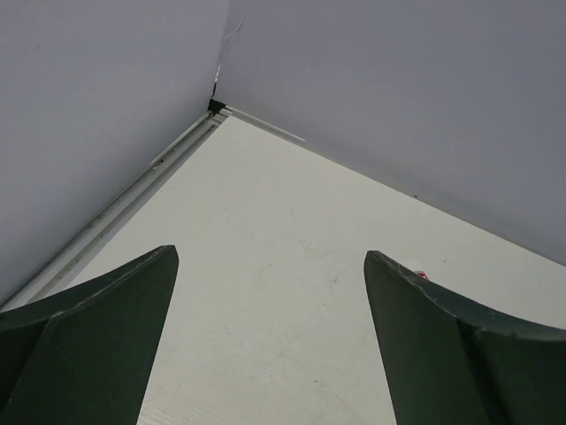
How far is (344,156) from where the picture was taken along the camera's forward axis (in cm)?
71.7

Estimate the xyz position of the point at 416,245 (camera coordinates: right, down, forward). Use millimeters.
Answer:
(231, 50, 590)

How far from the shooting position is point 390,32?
21.66 inches

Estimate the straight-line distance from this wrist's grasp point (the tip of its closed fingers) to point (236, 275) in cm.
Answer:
30.6

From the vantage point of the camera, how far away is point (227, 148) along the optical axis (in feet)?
2.035

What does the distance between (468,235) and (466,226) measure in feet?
0.094

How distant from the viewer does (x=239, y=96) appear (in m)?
0.712

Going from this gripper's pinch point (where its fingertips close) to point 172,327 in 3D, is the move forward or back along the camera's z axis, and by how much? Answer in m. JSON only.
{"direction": "forward", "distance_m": 0.228}

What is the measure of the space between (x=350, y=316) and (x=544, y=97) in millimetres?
459

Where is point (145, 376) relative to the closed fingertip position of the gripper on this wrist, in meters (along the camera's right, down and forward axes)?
(-0.042, 0.038, -0.031)

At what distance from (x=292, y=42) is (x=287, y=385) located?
0.544 m

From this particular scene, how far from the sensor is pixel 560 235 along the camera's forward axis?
0.679 meters

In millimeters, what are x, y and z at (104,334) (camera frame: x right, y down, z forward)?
(-47, 31, 91)

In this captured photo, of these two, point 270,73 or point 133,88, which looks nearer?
point 133,88

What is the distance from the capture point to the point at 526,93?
542mm

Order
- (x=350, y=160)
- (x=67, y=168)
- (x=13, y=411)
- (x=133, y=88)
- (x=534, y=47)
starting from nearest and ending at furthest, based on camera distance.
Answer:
(x=13, y=411), (x=67, y=168), (x=133, y=88), (x=534, y=47), (x=350, y=160)

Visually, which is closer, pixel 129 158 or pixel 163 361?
pixel 163 361

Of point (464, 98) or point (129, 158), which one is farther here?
point (464, 98)

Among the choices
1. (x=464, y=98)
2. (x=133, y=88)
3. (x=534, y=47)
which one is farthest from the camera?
(x=464, y=98)

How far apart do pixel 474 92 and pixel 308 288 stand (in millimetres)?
424

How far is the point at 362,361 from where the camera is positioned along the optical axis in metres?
0.415

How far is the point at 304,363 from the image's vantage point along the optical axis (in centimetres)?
39.2

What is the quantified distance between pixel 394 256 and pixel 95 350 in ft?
1.718

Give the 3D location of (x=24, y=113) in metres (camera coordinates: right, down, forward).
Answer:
(-0.234, -0.093, 0.312)

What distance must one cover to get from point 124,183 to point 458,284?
0.545 m

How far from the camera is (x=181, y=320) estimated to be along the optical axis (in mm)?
385

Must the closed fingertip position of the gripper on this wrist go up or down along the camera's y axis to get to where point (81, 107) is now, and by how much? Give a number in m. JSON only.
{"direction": "up", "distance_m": 0.137}
